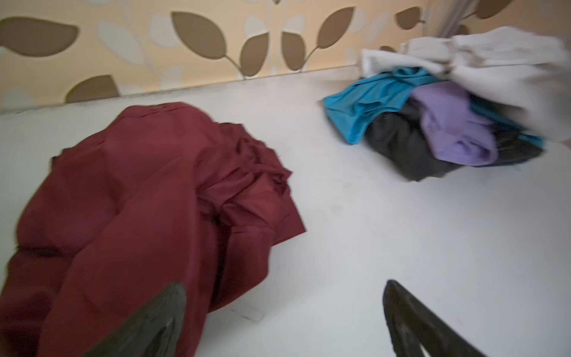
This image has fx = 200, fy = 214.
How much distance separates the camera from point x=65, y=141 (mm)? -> The camera is 331mm from point x=65, y=141.
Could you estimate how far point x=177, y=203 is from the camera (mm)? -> Around 167mm.
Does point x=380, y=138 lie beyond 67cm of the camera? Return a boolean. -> False
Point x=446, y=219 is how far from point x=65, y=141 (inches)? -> Around 25.0in.
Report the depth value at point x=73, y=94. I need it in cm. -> Approximately 39.4cm.
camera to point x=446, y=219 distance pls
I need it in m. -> Around 0.318m.
